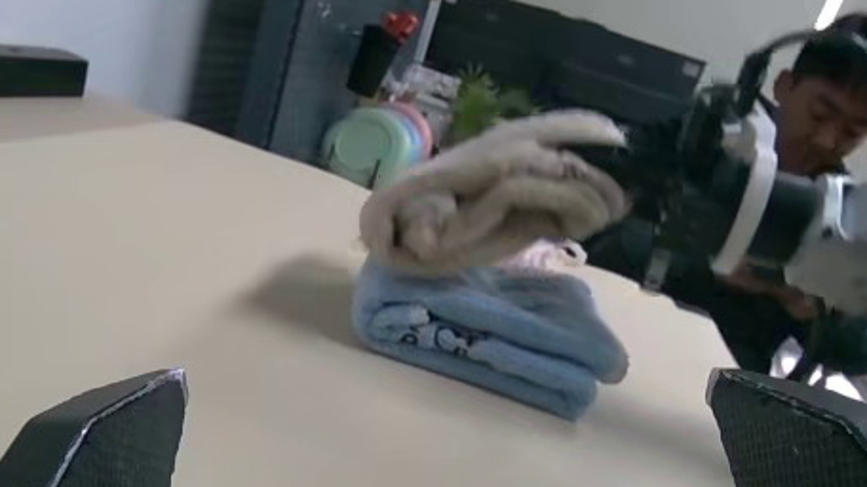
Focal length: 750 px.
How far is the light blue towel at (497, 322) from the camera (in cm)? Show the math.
Physical size ~ 15.1 cm
Endpoints: (359, 274), (627, 367)
Apparent size = sqrt((627 - 359)**2 + (367 - 274)**2) = 284 px
Depth = focal length * physical size / apparent size = 750 * 15.1 / 284 = 39.9 cm
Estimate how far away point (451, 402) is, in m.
0.374
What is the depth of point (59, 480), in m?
0.068
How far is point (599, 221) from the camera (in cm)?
38.0
